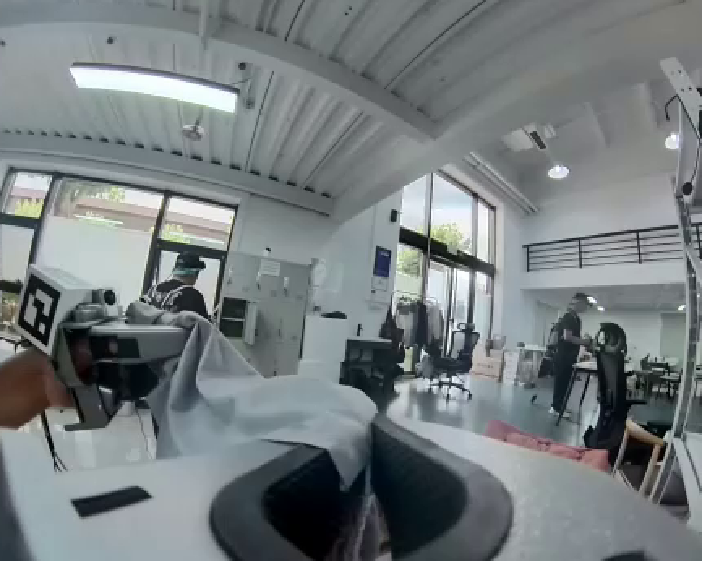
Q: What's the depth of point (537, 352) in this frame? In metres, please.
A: 4.517 metres
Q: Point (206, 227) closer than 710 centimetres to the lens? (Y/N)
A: Y
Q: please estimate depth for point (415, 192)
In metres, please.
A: 4.712 metres
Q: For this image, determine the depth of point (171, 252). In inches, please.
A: 107.0 inches
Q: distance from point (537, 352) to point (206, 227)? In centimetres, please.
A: 675.3 centimetres
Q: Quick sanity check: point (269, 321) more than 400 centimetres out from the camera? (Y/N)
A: N
